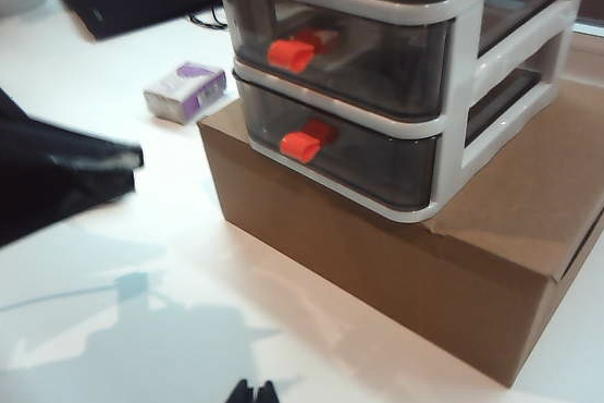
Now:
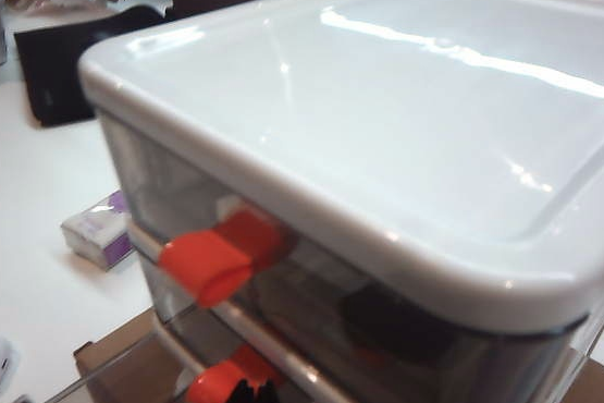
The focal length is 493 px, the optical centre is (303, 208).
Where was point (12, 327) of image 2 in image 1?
hidden
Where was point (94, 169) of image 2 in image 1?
[152, 63]
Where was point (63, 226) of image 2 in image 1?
[145, 92]
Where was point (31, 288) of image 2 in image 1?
[129, 140]
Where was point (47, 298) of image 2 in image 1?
[145, 145]
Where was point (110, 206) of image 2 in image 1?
[179, 76]
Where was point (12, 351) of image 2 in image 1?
hidden
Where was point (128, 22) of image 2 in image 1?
out of view
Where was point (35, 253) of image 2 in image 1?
[124, 120]
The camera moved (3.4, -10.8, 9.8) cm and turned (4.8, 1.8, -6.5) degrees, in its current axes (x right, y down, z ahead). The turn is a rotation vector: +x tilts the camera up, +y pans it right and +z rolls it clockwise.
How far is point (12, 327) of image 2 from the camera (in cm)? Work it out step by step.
Match in image 1: hidden, so can't triangulate
Depth ≈ 36.1 cm
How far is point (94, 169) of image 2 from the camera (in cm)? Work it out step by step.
Match in image 1: (152, 63)
Lens distortion: small
Corrected for the turn = (152, 63) rotated by (-4.8, -1.8, 6.5) degrees = (153, 89)
Disparity in y = 89 - 169 = -80 px
Pixels from centre = 89 - 208 = -119 px
Depth = (focal length · move down - pixels from centre · move ahead) / disparity = (493 · (-10.8) - (-119) · 9.8) / (-80) = (-5324.4 - (-1166.2)) / (-80) = -4158.2 / (-80) = 52.0 cm
